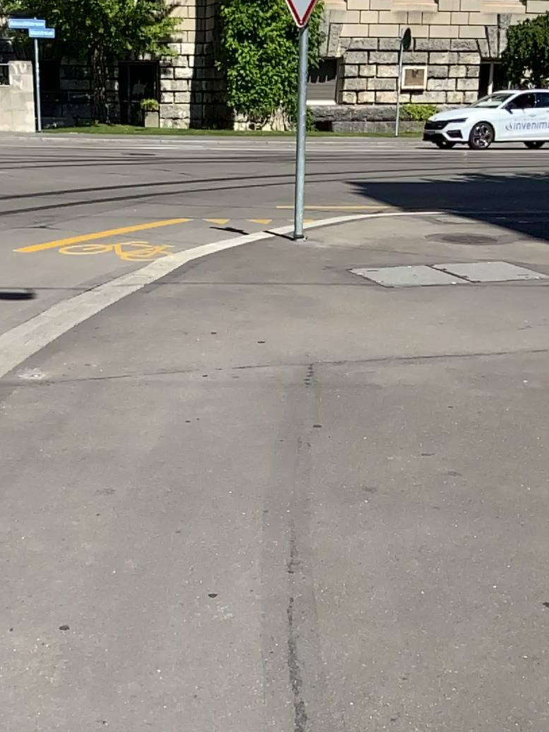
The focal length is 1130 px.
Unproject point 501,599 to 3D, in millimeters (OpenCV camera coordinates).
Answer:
(645, 669, 3232)

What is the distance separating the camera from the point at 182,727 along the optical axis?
253 centimetres

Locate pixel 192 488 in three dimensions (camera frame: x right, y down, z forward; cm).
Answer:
(-29, 44, 400)

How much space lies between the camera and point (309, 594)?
3.22 meters

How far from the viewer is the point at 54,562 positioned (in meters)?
3.38

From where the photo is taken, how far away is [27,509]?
3.78 m

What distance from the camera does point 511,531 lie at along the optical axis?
12.2ft

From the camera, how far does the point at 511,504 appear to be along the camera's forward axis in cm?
392

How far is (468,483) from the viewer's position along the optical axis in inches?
161

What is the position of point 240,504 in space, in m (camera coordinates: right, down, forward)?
(-0.12, 0.48, 3.86)

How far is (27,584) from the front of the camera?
10.6ft

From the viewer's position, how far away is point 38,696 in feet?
8.69
